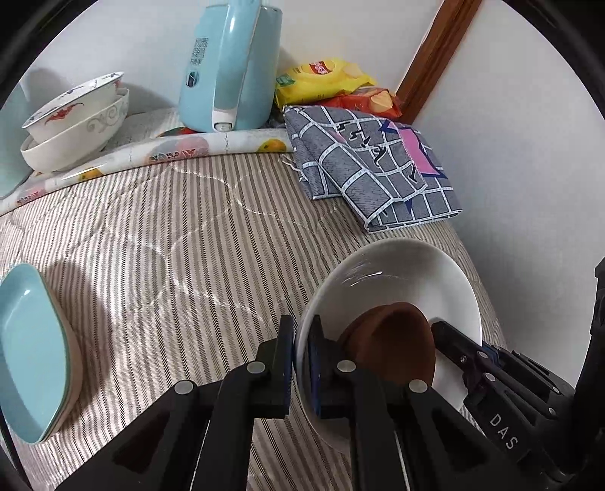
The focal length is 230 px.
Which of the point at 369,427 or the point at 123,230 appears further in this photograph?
the point at 123,230

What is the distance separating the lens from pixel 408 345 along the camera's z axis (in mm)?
125

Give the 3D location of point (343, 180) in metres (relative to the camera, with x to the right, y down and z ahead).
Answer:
(0.046, -0.085, 0.227)

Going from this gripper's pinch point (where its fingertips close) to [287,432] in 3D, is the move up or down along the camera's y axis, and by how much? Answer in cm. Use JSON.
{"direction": "down", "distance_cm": 9.5}

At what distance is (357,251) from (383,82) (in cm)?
55.9

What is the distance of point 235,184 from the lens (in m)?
0.251

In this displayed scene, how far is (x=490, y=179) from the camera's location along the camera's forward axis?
33.5cm

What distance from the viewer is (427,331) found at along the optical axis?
0.124 meters

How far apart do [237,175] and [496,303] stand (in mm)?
548

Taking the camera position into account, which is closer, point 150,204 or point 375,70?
point 150,204

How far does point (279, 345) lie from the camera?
92 millimetres

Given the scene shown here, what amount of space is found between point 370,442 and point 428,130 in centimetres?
62.7

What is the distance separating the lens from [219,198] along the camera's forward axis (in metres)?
0.235

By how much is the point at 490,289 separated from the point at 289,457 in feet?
1.637

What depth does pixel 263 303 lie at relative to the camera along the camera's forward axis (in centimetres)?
19.2

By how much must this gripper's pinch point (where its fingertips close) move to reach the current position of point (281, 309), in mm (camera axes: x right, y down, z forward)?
(-15, 4, 64)

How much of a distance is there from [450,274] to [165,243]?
0.762ft

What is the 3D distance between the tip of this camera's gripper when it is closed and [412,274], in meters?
0.078

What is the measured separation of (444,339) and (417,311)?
0.036m

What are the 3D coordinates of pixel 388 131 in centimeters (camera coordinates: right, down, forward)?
(13.3, -19.6, 28.7)

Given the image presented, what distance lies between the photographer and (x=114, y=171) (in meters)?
0.205

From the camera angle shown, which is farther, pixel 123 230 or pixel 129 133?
pixel 129 133

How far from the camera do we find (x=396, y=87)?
42.8 cm

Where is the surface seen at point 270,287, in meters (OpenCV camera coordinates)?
(-0.024, 0.021, 0.201)

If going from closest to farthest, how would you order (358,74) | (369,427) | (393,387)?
(369,427) → (393,387) → (358,74)

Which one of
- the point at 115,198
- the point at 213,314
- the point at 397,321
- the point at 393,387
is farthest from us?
the point at 115,198

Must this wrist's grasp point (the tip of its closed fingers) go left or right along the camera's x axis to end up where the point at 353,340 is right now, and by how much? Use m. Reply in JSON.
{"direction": "right", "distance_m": 0.028}
